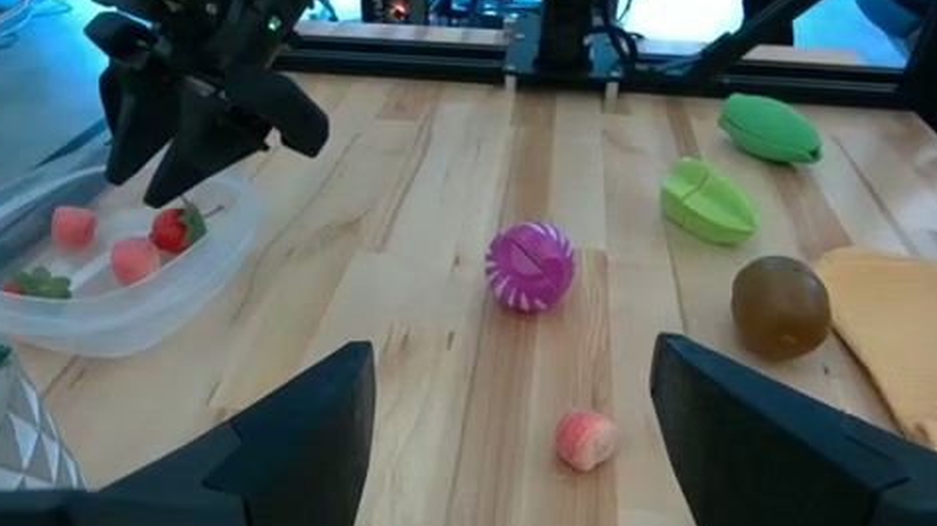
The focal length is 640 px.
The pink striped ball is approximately 5.4 cm in width.
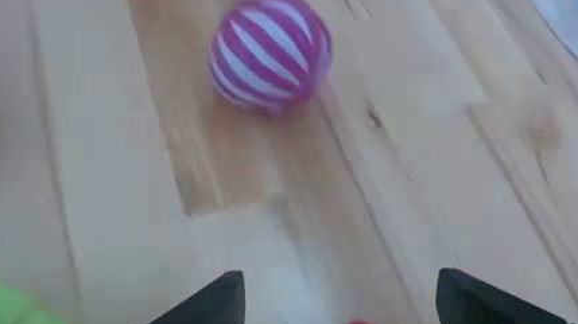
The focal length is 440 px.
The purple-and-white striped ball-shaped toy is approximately 4.7 cm in width.
